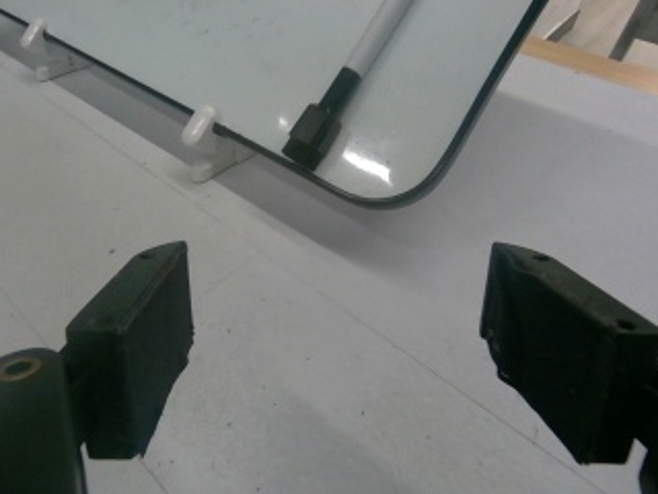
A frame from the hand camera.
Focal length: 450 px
Work out whether the point at (x=401, y=422) or the point at (x=656, y=27) is the more distant one. Answer in a sentence.
As for the point at (x=401, y=422) and the point at (x=656, y=27), the farther away is the point at (x=656, y=27).

Between the point at (x=251, y=95) and the point at (x=461, y=390), which is further from where the shot was taken? Answer in a sentence.
Of the point at (x=461, y=390) and the point at (x=251, y=95), the camera is farther from the point at (x=251, y=95).

distance from camera to the point at (x=334, y=178)? (in centimetres) A rough figure will do. Answer in a sentence.
The depth of the point at (x=334, y=178) is 20 centimeters.

How far does the camera sit from the point at (x=391, y=40)? (in centimetres) A rough figure will do. Answer in a sentence.
Measured from the camera, the point at (x=391, y=40) is 20 centimeters away.

